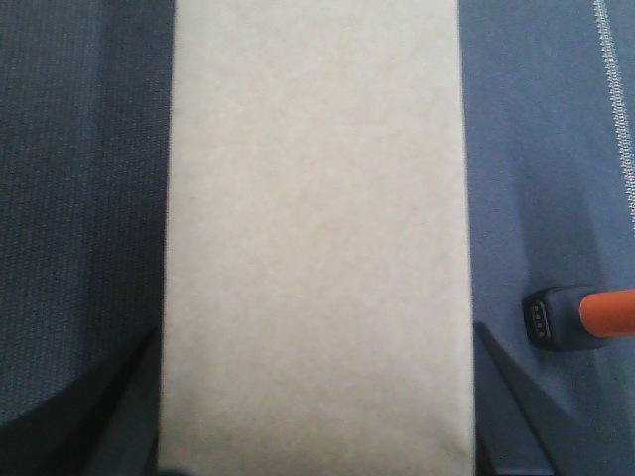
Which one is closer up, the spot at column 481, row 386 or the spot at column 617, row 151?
the spot at column 481, row 386
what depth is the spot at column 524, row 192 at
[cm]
approx. 34.2 centimeters
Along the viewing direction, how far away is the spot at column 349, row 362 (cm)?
approx. 7.1 centimeters
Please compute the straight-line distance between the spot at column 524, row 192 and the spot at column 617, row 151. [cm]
approx. 17.5 centimeters
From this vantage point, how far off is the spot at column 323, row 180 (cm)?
approx. 7.5 centimeters
